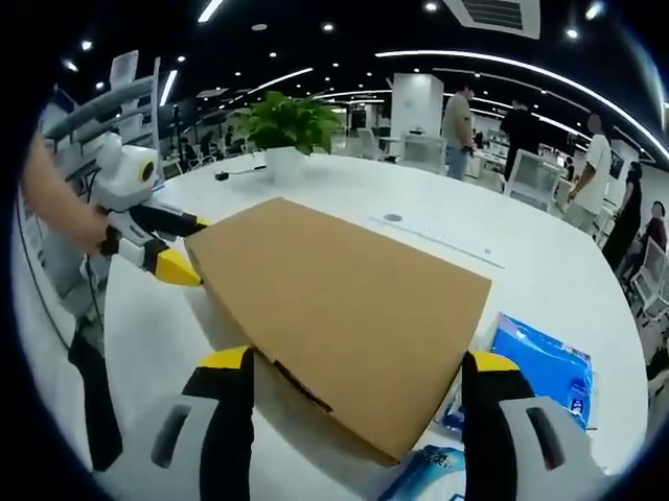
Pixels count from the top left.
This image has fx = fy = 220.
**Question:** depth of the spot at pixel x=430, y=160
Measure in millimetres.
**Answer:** ~2210 mm.

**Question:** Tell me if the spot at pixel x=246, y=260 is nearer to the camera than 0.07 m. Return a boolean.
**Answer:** False

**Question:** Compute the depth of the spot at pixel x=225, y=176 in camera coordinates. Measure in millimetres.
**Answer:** ~831 mm.

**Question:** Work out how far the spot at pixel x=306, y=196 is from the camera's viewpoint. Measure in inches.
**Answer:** ~23.0 in.

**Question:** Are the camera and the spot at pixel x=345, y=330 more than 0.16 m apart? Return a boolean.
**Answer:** False

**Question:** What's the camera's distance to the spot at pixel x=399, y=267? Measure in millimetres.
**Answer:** ~158 mm.

